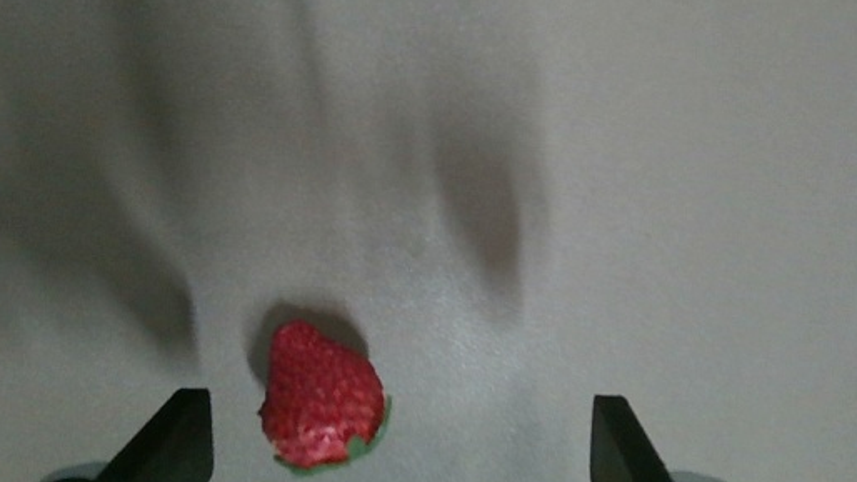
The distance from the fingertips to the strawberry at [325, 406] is 0.9 inches.
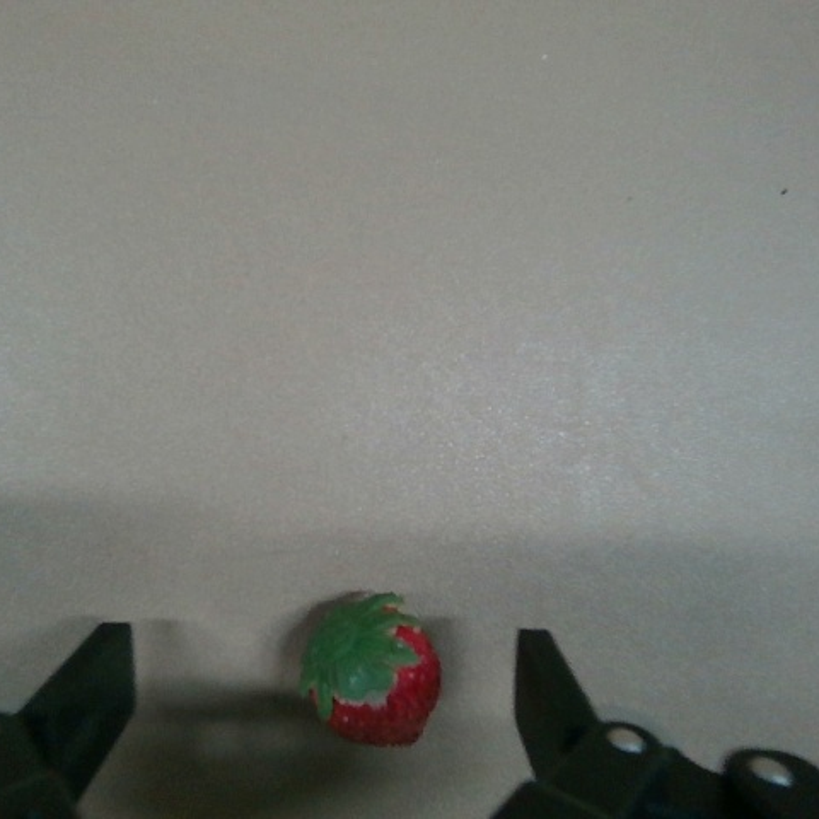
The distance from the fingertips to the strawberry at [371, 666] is 1.1 inches.
